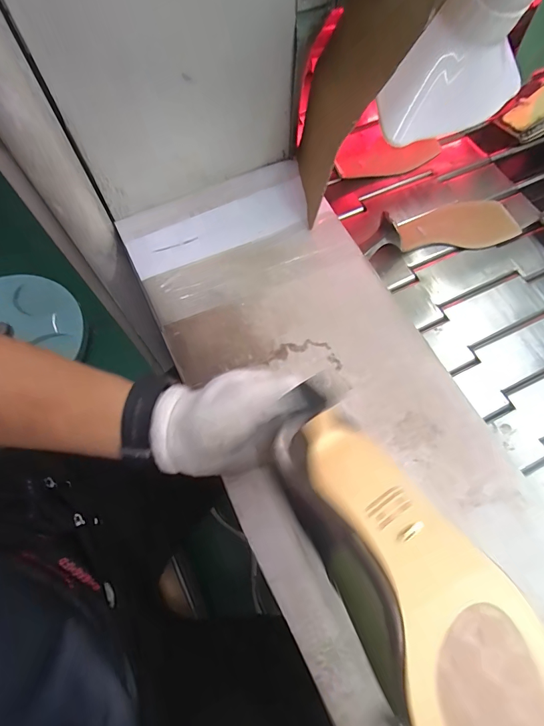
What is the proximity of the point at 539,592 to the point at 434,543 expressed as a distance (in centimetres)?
21.6

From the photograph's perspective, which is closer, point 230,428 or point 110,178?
point 230,428

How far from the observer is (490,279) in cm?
50.0

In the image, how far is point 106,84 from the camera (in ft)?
1.097

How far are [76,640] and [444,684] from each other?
266 millimetres

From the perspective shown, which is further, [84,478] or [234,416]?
[84,478]

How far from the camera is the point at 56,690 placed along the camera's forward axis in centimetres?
26.5

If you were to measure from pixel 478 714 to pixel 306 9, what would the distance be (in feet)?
1.697

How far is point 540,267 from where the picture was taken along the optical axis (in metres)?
0.510

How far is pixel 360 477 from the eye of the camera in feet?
0.722

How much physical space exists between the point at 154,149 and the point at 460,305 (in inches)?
16.15

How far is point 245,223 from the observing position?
45.4 centimetres

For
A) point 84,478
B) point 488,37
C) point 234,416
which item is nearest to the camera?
point 234,416

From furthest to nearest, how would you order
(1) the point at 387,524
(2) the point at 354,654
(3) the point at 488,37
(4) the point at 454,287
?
(4) the point at 454,287 > (3) the point at 488,37 > (2) the point at 354,654 > (1) the point at 387,524

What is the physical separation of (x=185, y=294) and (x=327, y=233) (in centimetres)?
18.4

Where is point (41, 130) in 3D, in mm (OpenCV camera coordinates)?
(-194, -196, 321)

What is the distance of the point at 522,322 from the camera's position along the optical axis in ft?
1.570

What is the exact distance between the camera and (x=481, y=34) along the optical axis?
0.330 m

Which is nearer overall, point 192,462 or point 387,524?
point 387,524

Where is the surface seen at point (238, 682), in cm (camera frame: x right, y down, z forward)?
(-3.7, 35.6, 42.5)

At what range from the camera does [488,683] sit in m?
0.174

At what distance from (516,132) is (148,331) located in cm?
66.0

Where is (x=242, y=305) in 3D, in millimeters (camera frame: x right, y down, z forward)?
(-32, -62, 416)
